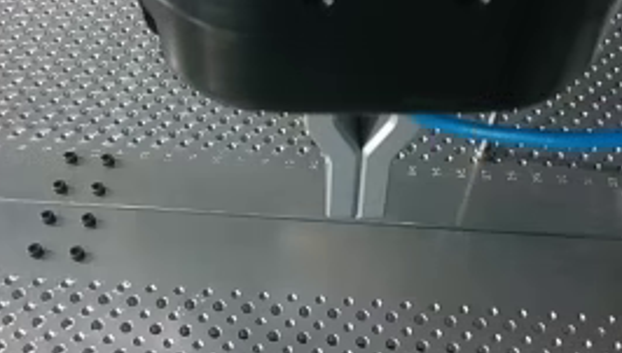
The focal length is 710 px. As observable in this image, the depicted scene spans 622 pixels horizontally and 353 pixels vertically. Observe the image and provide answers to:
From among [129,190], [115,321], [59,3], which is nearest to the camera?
[115,321]

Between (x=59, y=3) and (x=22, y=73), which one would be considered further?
(x=59, y=3)

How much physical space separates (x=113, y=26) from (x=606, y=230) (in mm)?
476

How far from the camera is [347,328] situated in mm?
487

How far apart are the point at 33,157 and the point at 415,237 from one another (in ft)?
1.024

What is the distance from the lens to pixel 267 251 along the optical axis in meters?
0.525

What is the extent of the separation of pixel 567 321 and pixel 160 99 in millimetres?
375

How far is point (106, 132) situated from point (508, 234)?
1.104 ft

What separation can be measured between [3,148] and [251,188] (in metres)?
0.208

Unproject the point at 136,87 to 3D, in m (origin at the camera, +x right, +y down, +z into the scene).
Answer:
(-0.155, -0.079, 0.632)

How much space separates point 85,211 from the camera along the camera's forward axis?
54.3cm

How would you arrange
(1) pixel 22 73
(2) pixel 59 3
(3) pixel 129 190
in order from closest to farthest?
(3) pixel 129 190
(1) pixel 22 73
(2) pixel 59 3

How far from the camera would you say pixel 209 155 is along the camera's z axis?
1.912 feet

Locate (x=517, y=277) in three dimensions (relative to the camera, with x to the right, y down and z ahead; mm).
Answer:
(150, 73, 518)

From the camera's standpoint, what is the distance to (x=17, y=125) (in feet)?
1.964

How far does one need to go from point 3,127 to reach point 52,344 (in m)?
0.216

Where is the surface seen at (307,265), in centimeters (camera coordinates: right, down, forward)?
(-0.3, 6.5, 51.8)

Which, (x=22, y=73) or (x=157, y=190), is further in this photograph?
(x=22, y=73)

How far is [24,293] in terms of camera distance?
0.498 m

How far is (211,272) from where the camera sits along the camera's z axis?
512 mm

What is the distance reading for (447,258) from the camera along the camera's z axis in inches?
20.69

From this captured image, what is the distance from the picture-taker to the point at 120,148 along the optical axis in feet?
1.919

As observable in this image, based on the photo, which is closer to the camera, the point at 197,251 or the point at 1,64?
the point at 197,251
